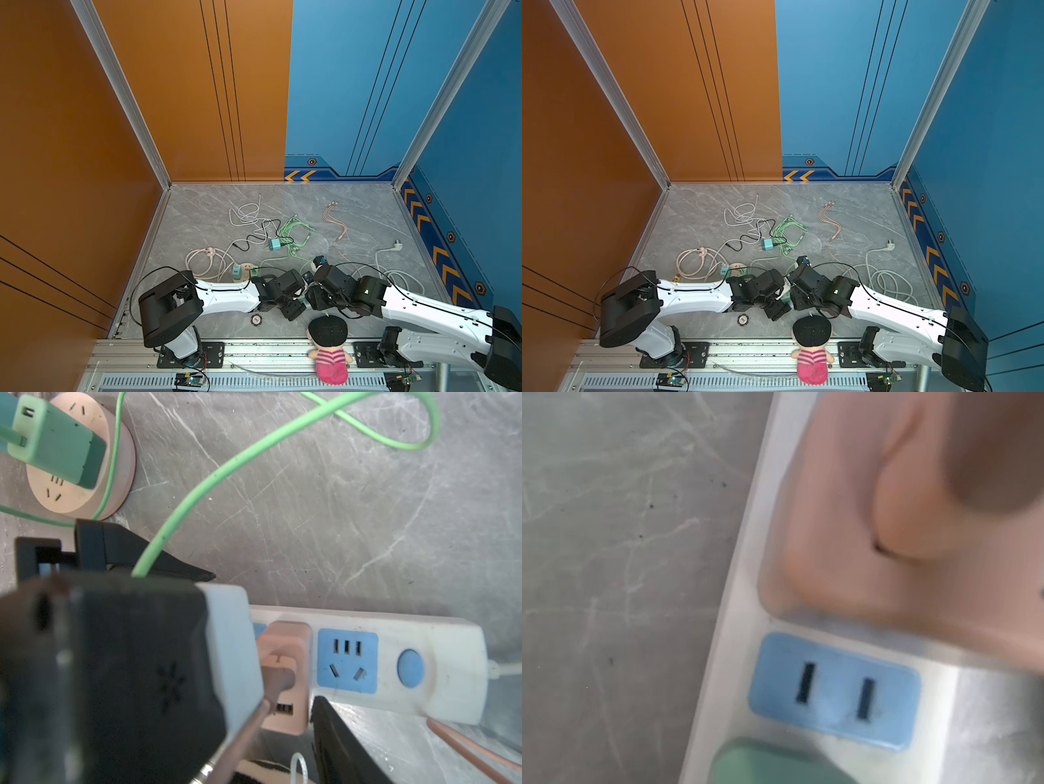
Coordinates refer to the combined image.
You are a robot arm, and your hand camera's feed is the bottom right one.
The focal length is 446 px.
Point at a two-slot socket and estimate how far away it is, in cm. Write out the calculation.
Position in the image: (835, 690)
Edges: (755, 670), (916, 713)
Apparent span = √((916 - 755)² + (713 - 670)²) = 167 px
Real span ≈ 3.3 cm
Depth = focal length · real span / apparent span = 446 · 3.3 / 167 = 8.8 cm
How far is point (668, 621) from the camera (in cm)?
11.7
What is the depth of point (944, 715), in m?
0.091
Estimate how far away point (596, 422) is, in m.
0.121
